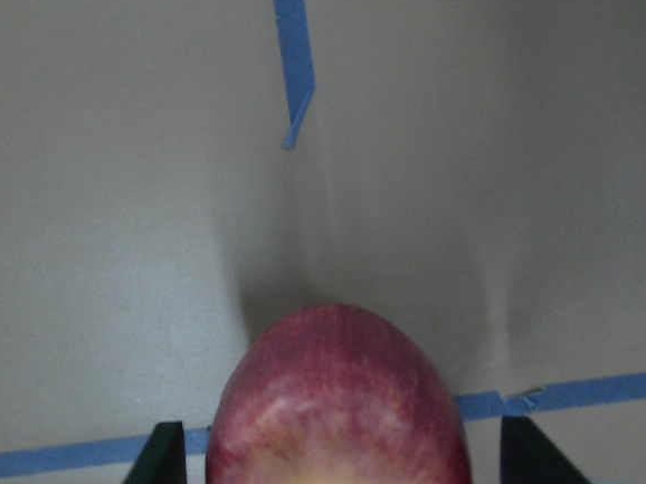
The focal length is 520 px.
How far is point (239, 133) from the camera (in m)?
0.174
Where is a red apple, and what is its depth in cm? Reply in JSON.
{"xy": [339, 419], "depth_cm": 11.9}
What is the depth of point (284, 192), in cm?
17.6
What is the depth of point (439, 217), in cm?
17.5
